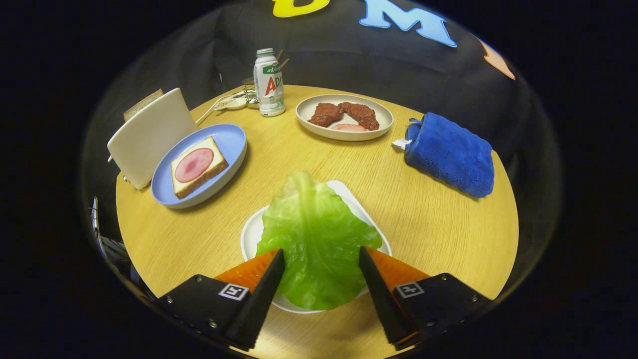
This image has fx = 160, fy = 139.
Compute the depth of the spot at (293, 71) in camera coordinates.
Roughly 56.1 centimeters from the viewpoint.

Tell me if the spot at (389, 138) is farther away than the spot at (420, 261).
yes

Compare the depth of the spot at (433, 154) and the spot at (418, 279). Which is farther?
I'd go with the spot at (433, 154).

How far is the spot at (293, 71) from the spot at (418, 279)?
About 85.2 centimeters apart.

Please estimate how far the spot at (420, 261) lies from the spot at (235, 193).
roughly 28.5 centimeters

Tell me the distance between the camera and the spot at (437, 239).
The depth is 17.3 centimeters.

